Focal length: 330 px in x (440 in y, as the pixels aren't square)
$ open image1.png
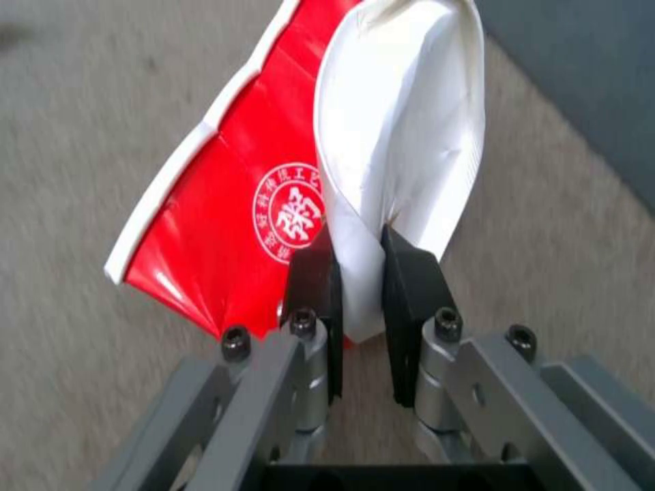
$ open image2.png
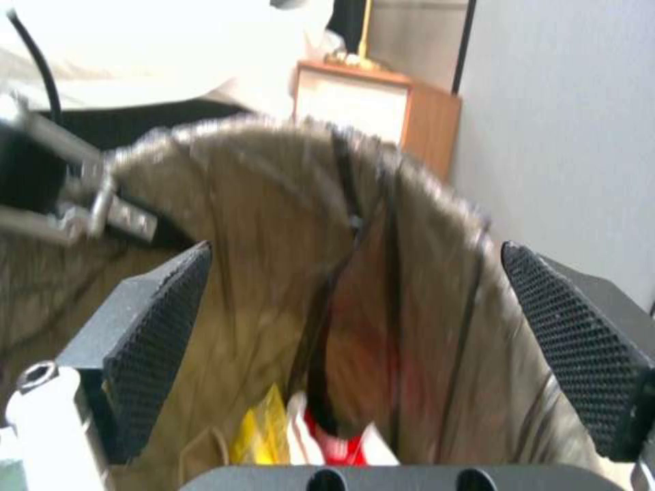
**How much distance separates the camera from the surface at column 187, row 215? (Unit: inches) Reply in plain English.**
Depth: 7.6 inches.

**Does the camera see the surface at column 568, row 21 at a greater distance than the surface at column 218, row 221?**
Yes

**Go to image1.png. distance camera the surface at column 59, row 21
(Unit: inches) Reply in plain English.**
The depth is 8.1 inches.

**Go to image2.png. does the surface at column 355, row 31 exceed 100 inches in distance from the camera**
No

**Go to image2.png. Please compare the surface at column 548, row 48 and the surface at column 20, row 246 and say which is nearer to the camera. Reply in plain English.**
the surface at column 20, row 246

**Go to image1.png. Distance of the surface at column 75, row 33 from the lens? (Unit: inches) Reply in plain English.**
It's roughly 8.1 inches from the lens.

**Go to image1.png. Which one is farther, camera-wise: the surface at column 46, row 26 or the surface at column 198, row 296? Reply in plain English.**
Probably the surface at column 46, row 26.

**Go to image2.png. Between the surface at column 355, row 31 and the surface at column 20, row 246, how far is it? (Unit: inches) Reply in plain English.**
Roughly 44.6 inches in a straight line.

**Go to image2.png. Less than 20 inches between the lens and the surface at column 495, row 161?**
No

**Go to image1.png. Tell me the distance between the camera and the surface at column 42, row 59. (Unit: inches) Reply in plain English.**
Somewhere near 7.9 inches.

